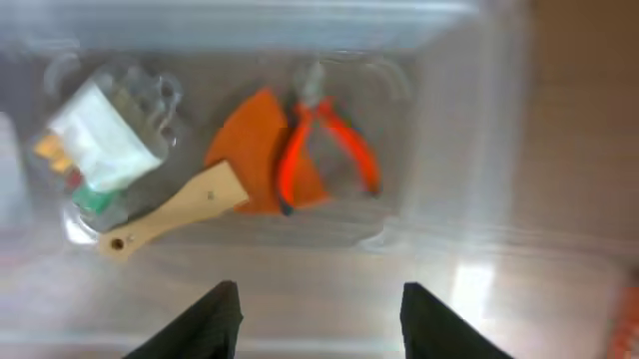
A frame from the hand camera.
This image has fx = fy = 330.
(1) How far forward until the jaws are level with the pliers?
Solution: 0.175 meters
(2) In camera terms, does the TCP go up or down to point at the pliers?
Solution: Up
